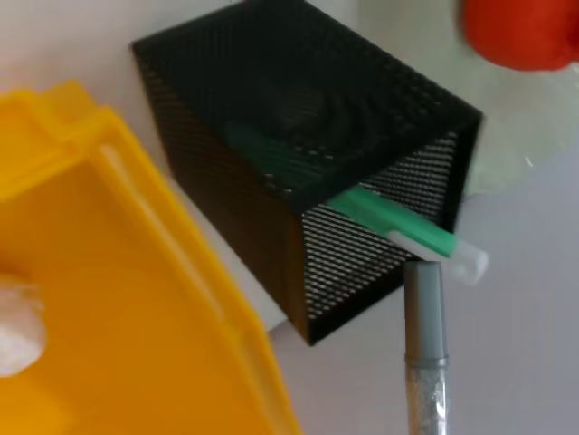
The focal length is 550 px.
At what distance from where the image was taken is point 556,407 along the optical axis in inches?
13.40

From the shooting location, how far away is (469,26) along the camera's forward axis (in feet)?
0.979

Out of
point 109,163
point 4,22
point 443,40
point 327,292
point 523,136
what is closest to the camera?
point 109,163

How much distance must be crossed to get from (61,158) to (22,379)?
0.579ft

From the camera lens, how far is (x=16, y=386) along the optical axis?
0.278 meters

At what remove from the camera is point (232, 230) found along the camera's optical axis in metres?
0.209

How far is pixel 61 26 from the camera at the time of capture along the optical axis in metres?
0.189

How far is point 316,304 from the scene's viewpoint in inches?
8.13

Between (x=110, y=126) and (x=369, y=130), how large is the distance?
74 millimetres

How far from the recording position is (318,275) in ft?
0.704

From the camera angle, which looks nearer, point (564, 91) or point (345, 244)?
point (345, 244)

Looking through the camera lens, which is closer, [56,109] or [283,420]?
[56,109]

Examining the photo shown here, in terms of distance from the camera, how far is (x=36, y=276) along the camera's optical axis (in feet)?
0.794

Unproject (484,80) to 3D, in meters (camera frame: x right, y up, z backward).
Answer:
(0.119, 0.088, -0.349)

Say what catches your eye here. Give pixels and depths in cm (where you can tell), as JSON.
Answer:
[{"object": "black mesh pen holder", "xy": [298, 153]}, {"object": "yellow trash can", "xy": [118, 317], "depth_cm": 28.8}, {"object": "white paper ball", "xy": [12, 331], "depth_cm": 20.8}, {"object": "slim grey art knife", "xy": [425, 312]}]

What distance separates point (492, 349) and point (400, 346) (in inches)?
2.38

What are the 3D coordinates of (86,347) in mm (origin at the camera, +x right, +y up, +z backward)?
(-108, -66, -286)

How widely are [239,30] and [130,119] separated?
58mm
